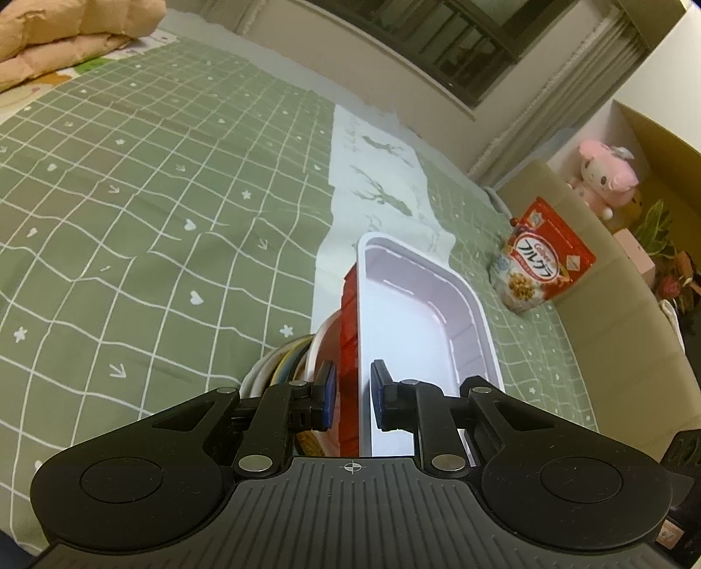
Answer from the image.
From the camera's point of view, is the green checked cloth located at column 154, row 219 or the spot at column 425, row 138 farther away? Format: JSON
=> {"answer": "spot at column 425, row 138"}
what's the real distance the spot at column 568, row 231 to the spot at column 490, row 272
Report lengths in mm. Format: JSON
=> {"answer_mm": 227}
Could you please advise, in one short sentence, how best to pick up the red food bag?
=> Grip it gently by its top edge and keep it upright so the contents aren't crushed or spilled.
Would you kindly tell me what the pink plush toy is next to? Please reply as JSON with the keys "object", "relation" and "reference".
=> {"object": "pink plush toy", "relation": "next to", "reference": "green plant"}
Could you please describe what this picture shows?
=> A black two-fingered gripper is at a white tray-like container standing on its side on a bed with a green grid-patterned sheet, with some round dishes, a red food bag and a pink plush toy nearby.
